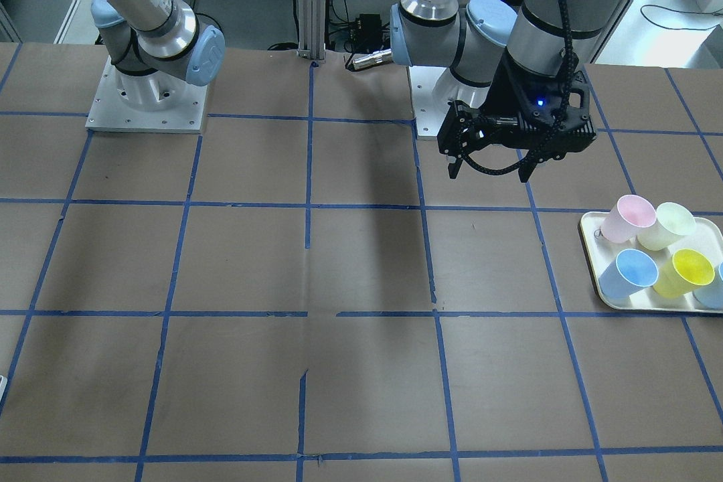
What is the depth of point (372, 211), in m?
0.970
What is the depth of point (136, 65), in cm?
97.4
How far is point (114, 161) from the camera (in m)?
1.002
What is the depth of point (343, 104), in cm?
111.6
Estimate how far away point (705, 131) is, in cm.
113.2
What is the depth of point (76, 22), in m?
2.263
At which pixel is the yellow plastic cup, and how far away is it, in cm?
(687, 270), 88.4 cm
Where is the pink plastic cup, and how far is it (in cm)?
(630, 213), 94.3 cm
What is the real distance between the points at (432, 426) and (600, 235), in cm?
53.1
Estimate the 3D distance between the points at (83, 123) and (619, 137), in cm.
123.9
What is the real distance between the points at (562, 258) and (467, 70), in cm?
44.2
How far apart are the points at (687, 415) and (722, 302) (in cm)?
22.5
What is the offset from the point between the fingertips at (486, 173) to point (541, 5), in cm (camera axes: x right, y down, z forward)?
-1.4, -11.4, -19.9
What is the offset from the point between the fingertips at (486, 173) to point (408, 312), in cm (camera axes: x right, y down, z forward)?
-6.5, 21.6, 26.0
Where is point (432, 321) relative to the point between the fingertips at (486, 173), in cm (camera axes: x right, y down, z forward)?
-2.0, 23.3, 25.8
